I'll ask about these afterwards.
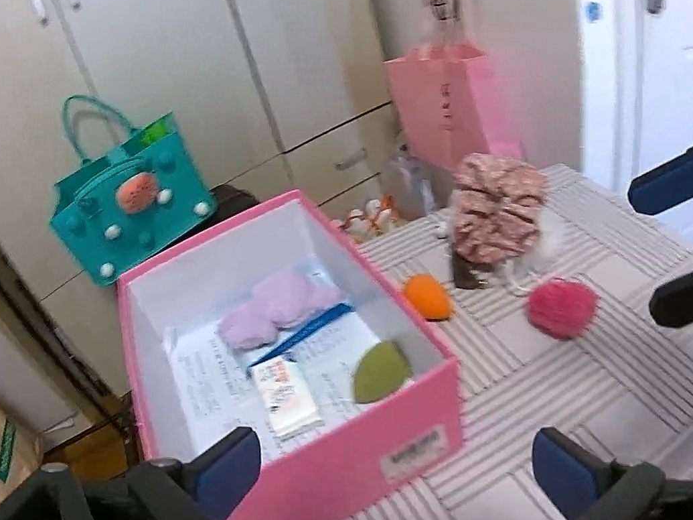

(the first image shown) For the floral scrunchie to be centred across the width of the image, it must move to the left.
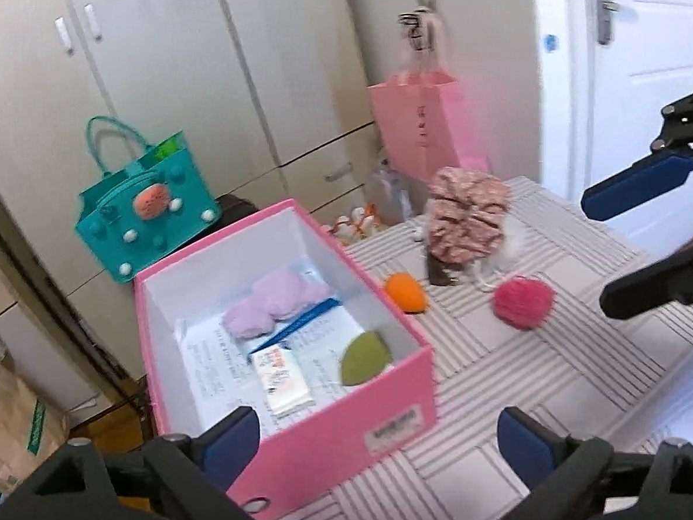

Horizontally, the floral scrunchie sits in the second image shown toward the right.
